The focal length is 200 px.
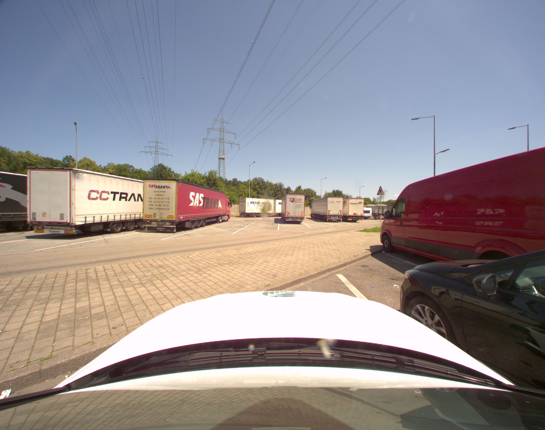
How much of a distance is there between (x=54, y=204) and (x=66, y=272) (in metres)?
10.3

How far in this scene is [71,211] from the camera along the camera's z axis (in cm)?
1147

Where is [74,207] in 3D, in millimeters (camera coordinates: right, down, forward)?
(-11452, -336, 11568)

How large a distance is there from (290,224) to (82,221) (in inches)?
743

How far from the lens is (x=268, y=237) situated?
41.8 ft

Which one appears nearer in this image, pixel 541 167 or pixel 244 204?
pixel 541 167

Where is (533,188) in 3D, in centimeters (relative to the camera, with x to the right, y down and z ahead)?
(402, -38, 318)

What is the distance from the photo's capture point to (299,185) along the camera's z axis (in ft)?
231

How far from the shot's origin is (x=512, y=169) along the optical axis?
3499 mm

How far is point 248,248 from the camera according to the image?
8136 mm

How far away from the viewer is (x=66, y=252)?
8.47 metres

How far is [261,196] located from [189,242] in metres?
44.0

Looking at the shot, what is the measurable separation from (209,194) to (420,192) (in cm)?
1957

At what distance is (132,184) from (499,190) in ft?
64.7

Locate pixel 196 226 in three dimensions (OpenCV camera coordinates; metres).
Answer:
(-7.45, 1.13, 19.06)

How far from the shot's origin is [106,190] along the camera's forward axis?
13.6m

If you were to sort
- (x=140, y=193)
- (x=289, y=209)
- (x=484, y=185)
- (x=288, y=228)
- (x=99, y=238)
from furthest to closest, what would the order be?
(x=289, y=209)
(x=288, y=228)
(x=140, y=193)
(x=99, y=238)
(x=484, y=185)

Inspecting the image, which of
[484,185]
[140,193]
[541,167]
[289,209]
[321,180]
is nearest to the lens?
[541,167]

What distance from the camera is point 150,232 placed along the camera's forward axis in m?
15.8

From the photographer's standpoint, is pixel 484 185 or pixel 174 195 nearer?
pixel 484 185

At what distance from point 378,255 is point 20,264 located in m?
11.6

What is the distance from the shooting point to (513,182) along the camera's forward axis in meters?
3.46

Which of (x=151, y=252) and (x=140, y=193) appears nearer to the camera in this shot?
(x=151, y=252)
